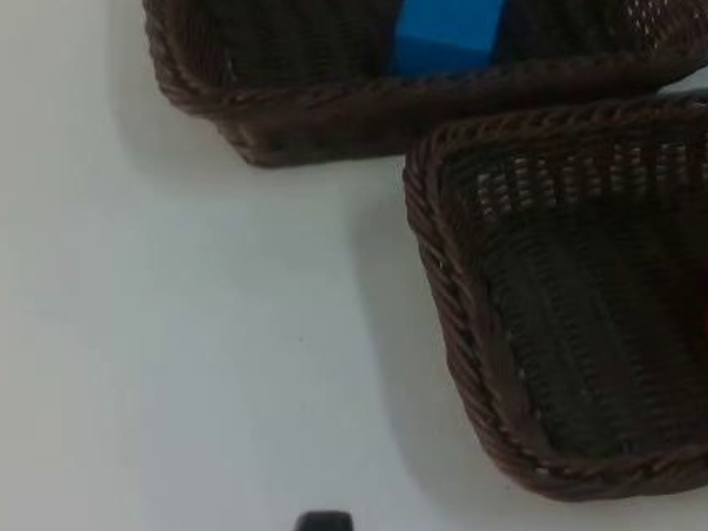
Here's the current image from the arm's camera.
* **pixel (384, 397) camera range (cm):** 45
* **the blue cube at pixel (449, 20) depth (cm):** 51
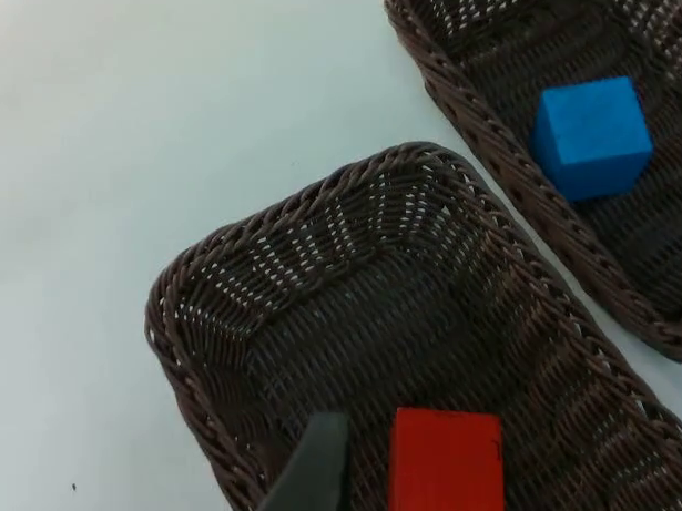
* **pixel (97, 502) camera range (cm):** 36
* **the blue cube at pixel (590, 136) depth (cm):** 37
